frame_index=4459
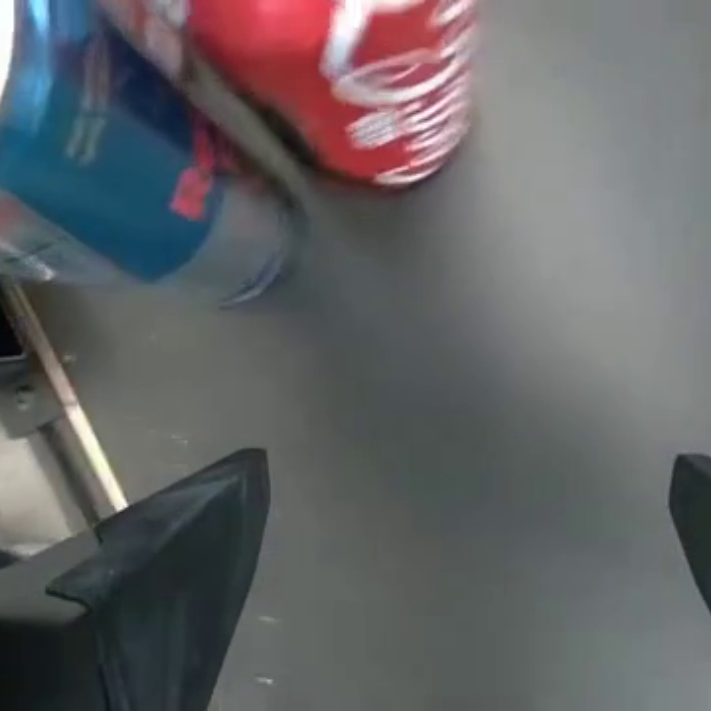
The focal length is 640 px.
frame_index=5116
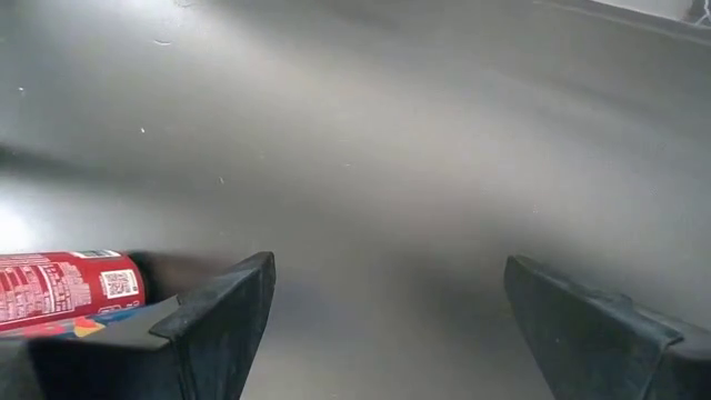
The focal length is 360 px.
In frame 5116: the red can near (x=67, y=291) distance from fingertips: 8 inches
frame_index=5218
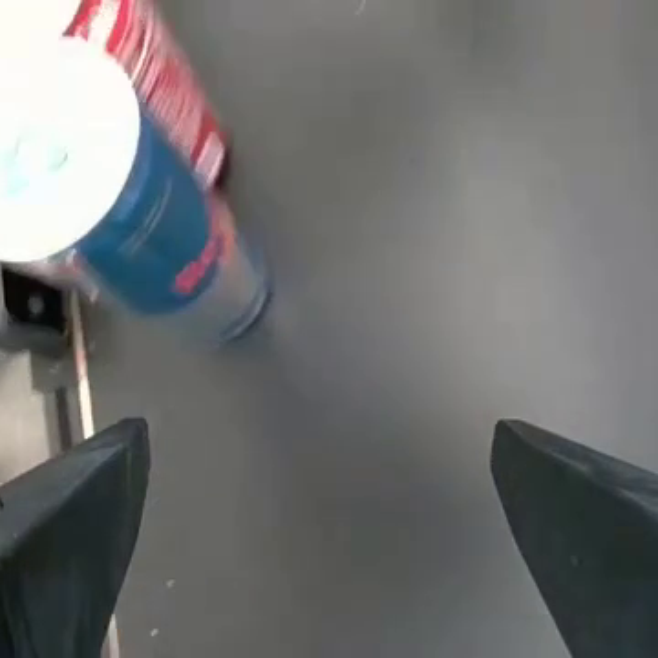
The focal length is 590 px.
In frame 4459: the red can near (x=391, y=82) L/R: left
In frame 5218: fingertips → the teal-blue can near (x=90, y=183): 3 inches
